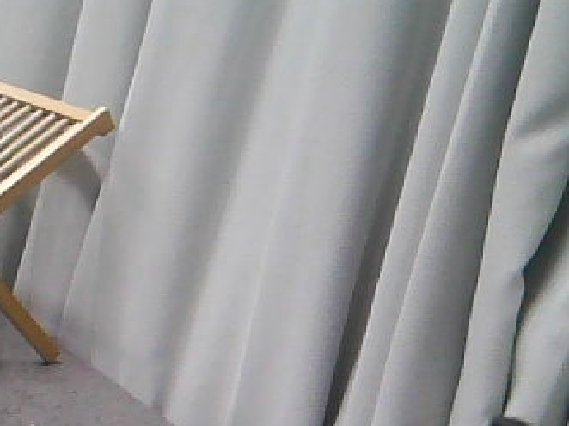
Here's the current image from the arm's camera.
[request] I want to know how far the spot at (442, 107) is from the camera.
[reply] Around 62.1 centimetres.
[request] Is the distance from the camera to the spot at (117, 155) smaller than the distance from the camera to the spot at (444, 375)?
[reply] No.
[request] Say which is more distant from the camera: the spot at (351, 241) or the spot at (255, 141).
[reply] The spot at (255, 141).
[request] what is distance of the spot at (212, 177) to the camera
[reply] Around 81.8 centimetres.
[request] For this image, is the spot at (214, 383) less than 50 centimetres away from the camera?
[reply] No.
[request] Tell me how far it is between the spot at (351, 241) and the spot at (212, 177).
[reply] Around 18.4 centimetres.
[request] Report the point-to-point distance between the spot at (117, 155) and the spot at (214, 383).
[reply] Around 25.8 centimetres.
